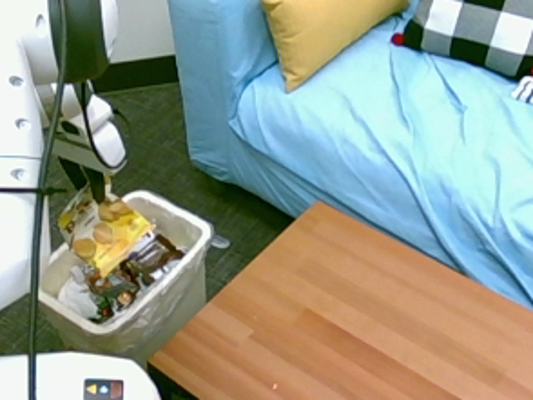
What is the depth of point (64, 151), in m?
1.14
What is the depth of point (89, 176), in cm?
116.3
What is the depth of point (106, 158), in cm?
107.6
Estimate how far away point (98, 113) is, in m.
1.05
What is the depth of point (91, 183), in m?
1.18
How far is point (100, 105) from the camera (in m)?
1.06
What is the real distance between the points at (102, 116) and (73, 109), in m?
0.10
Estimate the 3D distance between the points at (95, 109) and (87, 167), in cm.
12.5
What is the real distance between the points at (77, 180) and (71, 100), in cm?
27.0
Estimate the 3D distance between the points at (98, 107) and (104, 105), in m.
0.009
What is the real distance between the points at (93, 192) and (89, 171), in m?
0.05
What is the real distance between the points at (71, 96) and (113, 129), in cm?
13.7
